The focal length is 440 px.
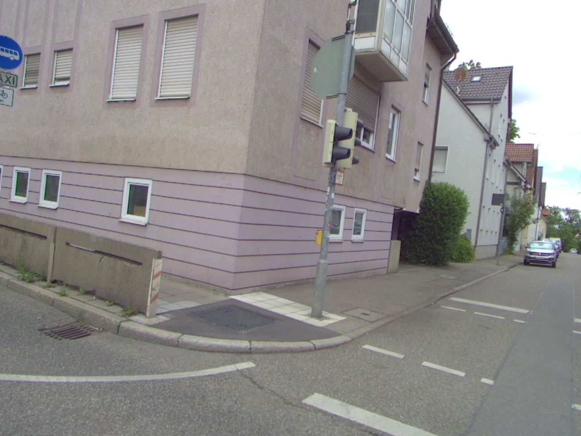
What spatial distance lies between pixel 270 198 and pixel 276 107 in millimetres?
1427

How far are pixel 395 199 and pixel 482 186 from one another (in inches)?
526

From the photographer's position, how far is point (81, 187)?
356 inches

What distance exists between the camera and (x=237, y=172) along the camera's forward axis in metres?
6.92

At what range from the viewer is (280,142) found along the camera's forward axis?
7488 millimetres

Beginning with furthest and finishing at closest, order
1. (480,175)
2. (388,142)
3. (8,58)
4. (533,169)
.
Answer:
(533,169)
(480,175)
(388,142)
(8,58)

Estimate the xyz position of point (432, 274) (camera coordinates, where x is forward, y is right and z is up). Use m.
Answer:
(14.96, 4.80, -1.84)

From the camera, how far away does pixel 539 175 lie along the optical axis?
6656cm

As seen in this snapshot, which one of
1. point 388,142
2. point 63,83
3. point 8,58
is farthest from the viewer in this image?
point 388,142

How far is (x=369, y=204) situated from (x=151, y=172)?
548 centimetres

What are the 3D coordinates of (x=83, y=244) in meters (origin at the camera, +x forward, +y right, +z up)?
(6.01, -2.80, -0.35)

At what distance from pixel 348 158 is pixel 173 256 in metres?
3.42

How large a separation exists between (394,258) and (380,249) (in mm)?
1329

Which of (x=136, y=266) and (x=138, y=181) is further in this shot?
(x=138, y=181)

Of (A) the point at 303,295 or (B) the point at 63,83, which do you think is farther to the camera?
(B) the point at 63,83

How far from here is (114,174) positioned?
8.51m

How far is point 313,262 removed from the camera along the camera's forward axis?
8.93 metres

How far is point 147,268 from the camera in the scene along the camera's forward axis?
5.34 metres

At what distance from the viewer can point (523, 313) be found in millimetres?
9269

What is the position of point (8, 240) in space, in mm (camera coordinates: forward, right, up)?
(7014, -4457, -349)

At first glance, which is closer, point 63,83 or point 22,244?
point 22,244

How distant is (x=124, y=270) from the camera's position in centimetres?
556

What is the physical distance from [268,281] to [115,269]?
108 inches
